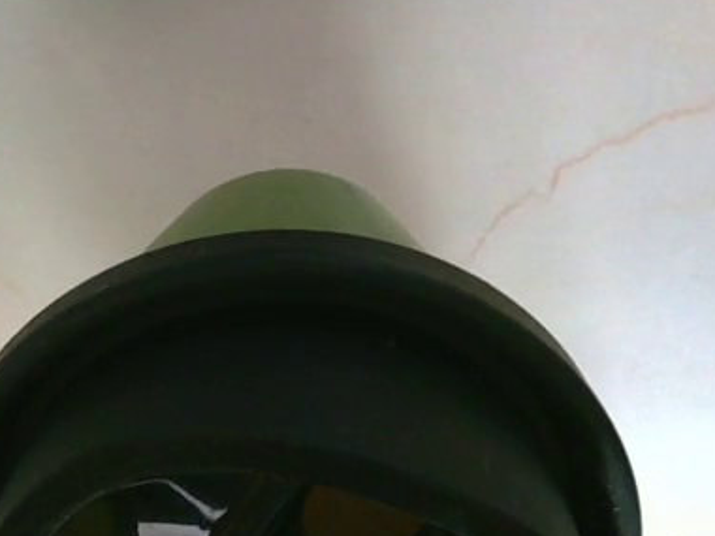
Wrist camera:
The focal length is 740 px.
the spot at pixel 369,283 depth value = 8.1 centimetres
camera range to the spot at pixel 333,362 = 7.7 centimetres
the spot at pixel 556,19 depth (from camera) = 30.5 centimetres
sensor-to-spot at pixel 397,2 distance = 29.8 centimetres
the spot at pixel 644,132 z-depth = 31.8 centimetres
